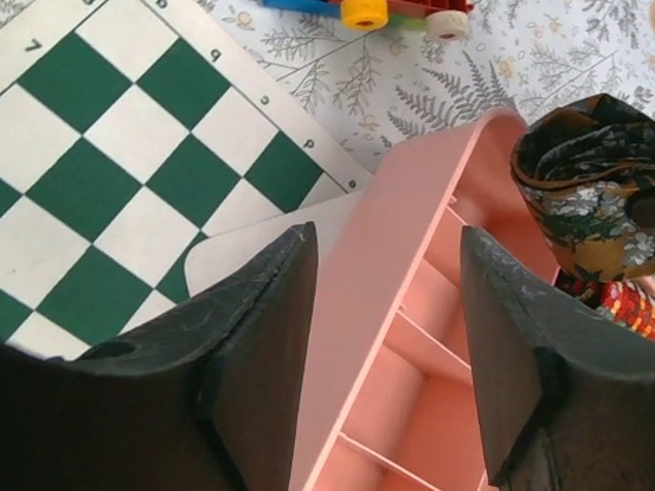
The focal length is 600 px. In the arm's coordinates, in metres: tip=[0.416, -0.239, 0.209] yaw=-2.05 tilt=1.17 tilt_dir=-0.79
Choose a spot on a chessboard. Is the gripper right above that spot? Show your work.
Chessboard: pixel (107, 142)
Where the gripper would land: (164, 260)
Gap right in the picture ≈ -0.033 m
Gap up in the picture ≈ 0.056 m
Picture right, in the arm's axes = (cos(yaw), sin(yaw)) = (cos(-2.05), sin(-2.05)) = (-0.461, -0.887)
Picture up, in the arm's axes = (-sin(yaw), cos(yaw)) = (0.887, -0.461)
Move = gap right * picture right + gap up * picture up = -0.033 * (-0.461, -0.887) + 0.056 * (0.887, -0.461) = (0.065, 0.003) m
New position = tip + move = (0.416, -0.239) + (0.065, 0.003) = (0.481, -0.236) m
Distance to move = sqrt(0.065^2 + 0.003^2) = 0.065 m
Lined up (within 0.02 m)? 0.065 >= 0.02, so no
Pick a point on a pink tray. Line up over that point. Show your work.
Pink tray: pixel (385, 415)
Where the gripper would land: (164, 260)
Gap right in the picture ≈ 0.133 m
Gap up in the picture ≈ -0.089 m
Picture right, in the arm's axes = (cos(yaw), sin(yaw)) = (cos(-2.05), sin(-2.05)) = (-0.461, -0.887)
Picture up, in the arm's axes = (-sin(yaw), cos(yaw)) = (0.887, -0.461)
Move = gap right * picture right + gap up * picture up = 0.133 * (-0.461, -0.887) + (-0.089) * (0.887, -0.461) = (-0.140, -0.077) m
New position = tip + move = (0.416, -0.239) + (-0.140, -0.077) = (0.276, -0.316) m
Distance to move = sqrt((-0.140)^2 + (-0.077)^2) = 0.160 m
Lined up to begin with (within 0.02 m)? 0.160 >= 0.02, so no
